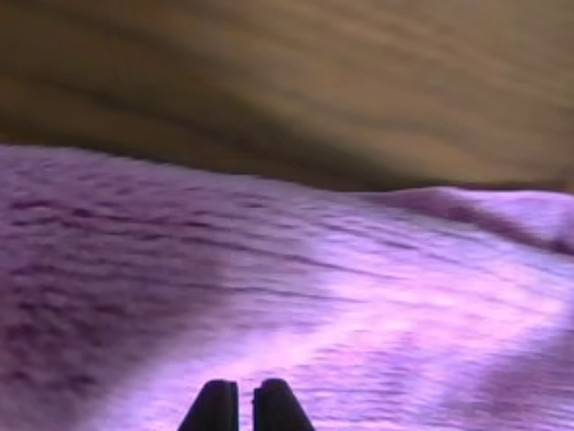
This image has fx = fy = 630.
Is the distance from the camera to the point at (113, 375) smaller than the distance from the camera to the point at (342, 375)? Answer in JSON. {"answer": true}
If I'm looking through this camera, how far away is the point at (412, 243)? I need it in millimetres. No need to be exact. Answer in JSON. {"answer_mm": 181}
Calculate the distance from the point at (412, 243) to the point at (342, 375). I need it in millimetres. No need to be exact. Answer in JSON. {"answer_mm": 45}
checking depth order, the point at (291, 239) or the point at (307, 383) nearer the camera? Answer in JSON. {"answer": "point at (291, 239)"}
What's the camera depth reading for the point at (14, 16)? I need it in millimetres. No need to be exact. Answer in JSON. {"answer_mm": 127}
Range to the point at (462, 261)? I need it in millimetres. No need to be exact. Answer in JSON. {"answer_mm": 202}
